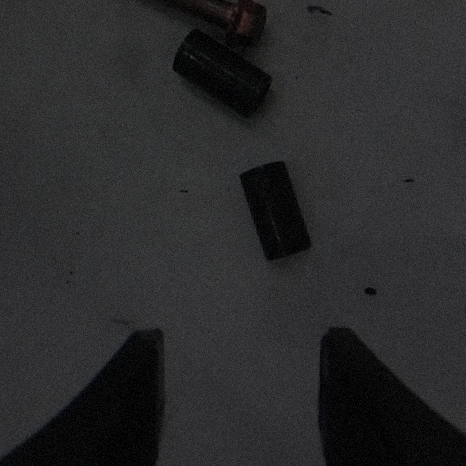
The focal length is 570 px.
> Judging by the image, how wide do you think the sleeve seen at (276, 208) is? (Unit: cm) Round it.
2 centimeters
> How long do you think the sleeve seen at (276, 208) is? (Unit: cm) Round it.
3 centimeters
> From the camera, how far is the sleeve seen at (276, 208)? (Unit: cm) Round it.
21 centimeters
